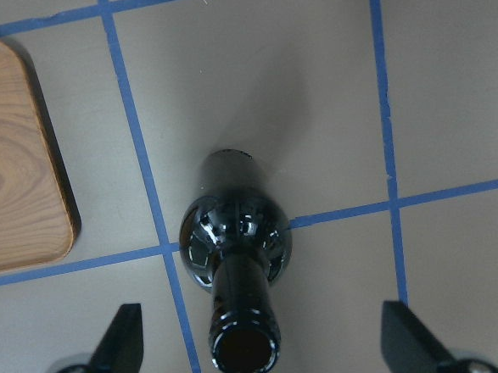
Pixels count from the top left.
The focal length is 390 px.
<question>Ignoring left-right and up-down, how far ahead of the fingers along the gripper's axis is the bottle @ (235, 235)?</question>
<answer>About 6.6 cm, forward only.</answer>
